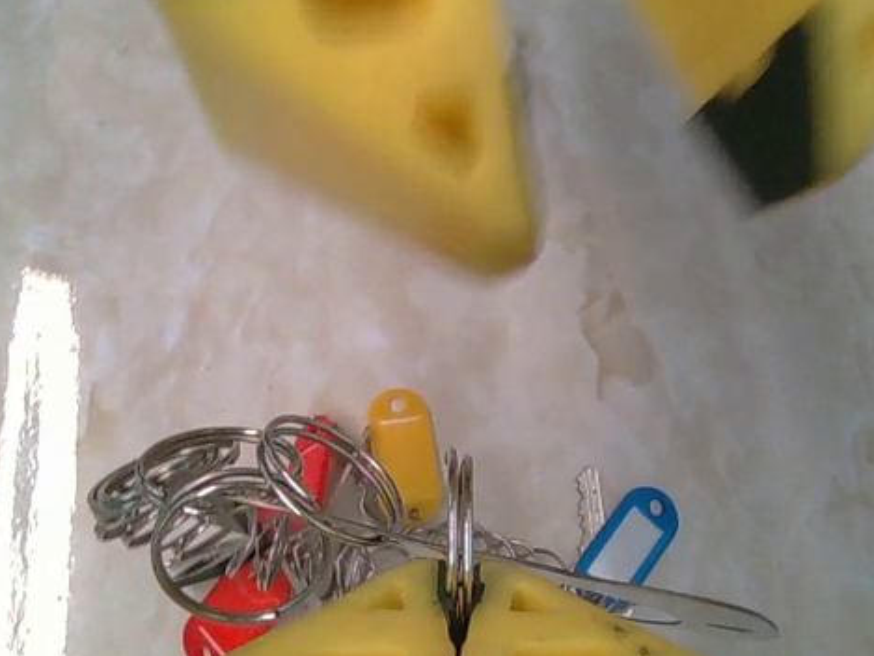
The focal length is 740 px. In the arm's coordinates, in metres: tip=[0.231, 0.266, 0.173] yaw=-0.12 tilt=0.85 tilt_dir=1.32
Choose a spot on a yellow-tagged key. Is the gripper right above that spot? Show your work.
Yellow-tagged key: at (401, 416)
Going straight down, the gripper lands at: (388, 622)
Error right in the picture ~ 0.002 m
Error up in the picture ~ 0.066 m
Picture right, in the arm's axes = (cos(yaw), sin(yaw)) = (cos(-0.12), sin(-0.12)) = (0.993, -0.120)
Picture up, in the arm's axes = (-sin(yaw), cos(yaw)) = (0.120, 0.993)
Move = error right * picture right + error up * picture up = 0.002 * (0.993, -0.120) + 0.066 * (0.120, 0.993) = (0.010, 0.065) m
Target = tip + move = (0.231, 0.266) + (0.010, 0.065) = (0.241, 0.331) m
Length of the move = sqrt(0.010**2 + 0.065**2) = 0.066 m
Lined up (within 0.02 m)? 0.066 >= 0.02, so no
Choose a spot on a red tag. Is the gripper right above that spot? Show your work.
Red tag: at (209, 640)
Going straight down, the gripper lands at: (388, 622)
Error right in the picture ~ -0.055 m
Error up in the picture ~ -0.006 m
Picture right, in the arm's axes = (cos(yaw), sin(yaw)) = (cos(-0.12), sin(-0.12)) = (0.993, -0.120)
Picture up, in the arm's axes = (-sin(yaw), cos(yaw)) = (0.120, 0.993)
Move = error right * picture right + error up * picture up = -0.055 * (0.993, -0.120) + (-0.006) * (0.120, 0.993) = (-0.055, 0.001) m
Target = tip + move = (0.231, 0.266) + (-0.055, 0.001) = (0.176, 0.267) m
Length of the move = sqrt((-0.055)**2 + 0.001**2) = 0.055 m
Lined up (within 0.02 m)? 0.055 >= 0.02, so no
